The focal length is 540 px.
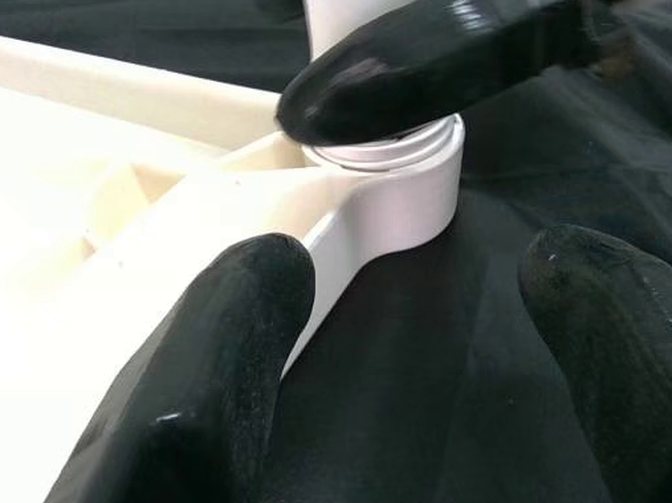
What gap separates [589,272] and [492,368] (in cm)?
8.2

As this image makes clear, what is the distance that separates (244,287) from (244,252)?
1.3 cm

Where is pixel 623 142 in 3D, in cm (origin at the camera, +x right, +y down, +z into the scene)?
(11.5, -4.4, 20.7)

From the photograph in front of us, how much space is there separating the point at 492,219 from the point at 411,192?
5.0cm

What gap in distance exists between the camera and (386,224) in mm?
168

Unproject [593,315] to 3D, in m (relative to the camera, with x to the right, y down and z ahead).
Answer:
(0.036, 0.009, 0.073)

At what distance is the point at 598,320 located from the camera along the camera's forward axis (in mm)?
72

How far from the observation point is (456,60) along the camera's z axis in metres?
0.113

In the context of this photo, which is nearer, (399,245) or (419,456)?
(419,456)

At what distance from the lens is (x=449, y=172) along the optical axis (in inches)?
6.56

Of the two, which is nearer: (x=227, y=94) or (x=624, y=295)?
(x=624, y=295)

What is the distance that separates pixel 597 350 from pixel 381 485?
0.080 meters

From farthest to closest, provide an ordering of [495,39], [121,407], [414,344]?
[414,344] > [495,39] > [121,407]

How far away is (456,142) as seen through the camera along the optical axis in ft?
0.542

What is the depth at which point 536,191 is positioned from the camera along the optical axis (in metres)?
0.202

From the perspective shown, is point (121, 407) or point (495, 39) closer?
point (121, 407)

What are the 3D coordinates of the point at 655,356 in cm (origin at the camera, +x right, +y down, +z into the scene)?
(3.7, 1.2, 6.0)

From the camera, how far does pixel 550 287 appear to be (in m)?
0.086

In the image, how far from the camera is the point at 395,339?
0.164 meters

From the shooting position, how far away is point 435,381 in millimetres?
152

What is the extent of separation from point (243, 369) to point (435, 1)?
90 mm

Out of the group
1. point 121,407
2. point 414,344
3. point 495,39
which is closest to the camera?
point 121,407
